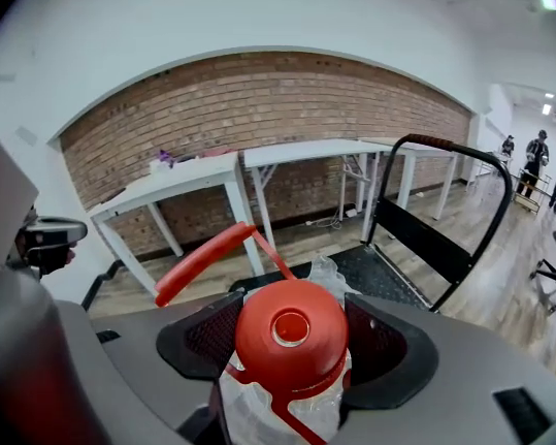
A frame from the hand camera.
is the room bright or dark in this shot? bright and well lit
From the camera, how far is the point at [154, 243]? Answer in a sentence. In camera coordinates, the point at [154, 243] has a depth of 127.3 cm.
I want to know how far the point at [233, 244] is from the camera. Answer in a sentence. The point at [233, 244] lies at roughly 12.5 cm from the camera.
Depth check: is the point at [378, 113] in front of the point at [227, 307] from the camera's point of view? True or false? false
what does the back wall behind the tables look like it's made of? brown brick
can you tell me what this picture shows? a wide-angle view of a gripper holding a clear container with a round red top and red handle over a grey surface, with white tables, a black-framed cart and a brick wall behind it.
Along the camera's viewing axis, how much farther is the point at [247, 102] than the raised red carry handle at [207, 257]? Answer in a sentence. Along the viewing axis, the point at [247, 102] lies beyond the raised red carry handle at [207, 257] by 78.7 cm.
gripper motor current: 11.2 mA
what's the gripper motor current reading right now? 11.2 mA
